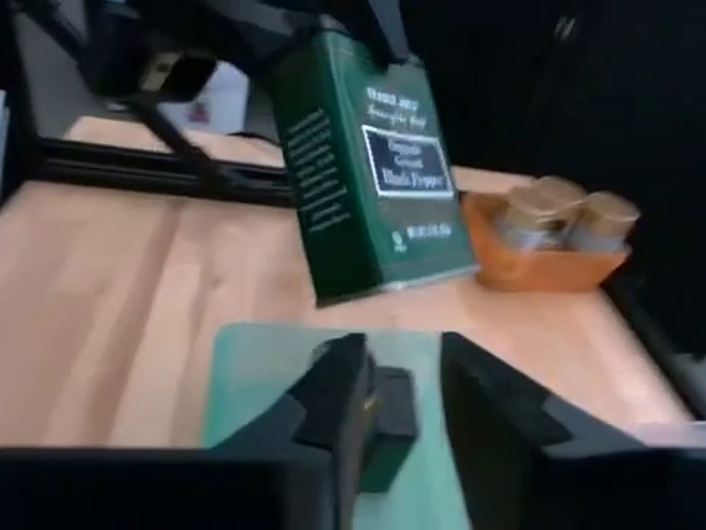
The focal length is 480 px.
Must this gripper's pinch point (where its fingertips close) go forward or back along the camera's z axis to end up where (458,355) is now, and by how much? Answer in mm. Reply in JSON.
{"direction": "back", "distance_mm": 19}

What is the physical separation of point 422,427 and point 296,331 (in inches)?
5.31

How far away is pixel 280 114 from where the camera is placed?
14.9cm

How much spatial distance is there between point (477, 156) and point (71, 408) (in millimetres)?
1223

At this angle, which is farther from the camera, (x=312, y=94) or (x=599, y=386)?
(x=599, y=386)

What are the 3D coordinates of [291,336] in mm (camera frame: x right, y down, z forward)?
(-48, 57, 379)

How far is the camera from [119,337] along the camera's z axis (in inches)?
16.49

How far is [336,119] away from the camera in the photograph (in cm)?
13.5

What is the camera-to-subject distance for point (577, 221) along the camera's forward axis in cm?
56.2

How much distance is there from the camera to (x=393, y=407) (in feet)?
1.04

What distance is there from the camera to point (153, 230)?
539 millimetres

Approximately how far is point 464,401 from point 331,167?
0.08 m

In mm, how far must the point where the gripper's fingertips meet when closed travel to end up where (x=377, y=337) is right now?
286

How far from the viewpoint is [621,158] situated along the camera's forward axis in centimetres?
128.0

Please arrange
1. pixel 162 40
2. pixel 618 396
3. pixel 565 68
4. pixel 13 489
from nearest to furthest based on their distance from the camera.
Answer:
pixel 13 489 → pixel 162 40 → pixel 618 396 → pixel 565 68

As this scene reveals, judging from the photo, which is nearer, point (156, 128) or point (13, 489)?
point (13, 489)

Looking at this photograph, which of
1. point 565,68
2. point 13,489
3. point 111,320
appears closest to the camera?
point 13,489

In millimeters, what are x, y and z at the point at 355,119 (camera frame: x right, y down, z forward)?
(1, -41, 136)

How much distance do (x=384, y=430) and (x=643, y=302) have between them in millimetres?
1677

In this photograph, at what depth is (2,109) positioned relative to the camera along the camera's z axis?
1.639 feet

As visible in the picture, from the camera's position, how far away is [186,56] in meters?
0.19

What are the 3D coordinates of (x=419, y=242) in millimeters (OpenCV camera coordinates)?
(21, -7, 147)

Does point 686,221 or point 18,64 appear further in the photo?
point 686,221

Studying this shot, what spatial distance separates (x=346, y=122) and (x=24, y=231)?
50.0cm

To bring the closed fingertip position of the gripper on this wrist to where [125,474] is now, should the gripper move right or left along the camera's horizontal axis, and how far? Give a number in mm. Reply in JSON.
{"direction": "left", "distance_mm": 28}

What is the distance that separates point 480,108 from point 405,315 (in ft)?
3.13

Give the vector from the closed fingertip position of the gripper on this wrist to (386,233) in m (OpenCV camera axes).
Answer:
(-0.002, -0.028, 0.027)
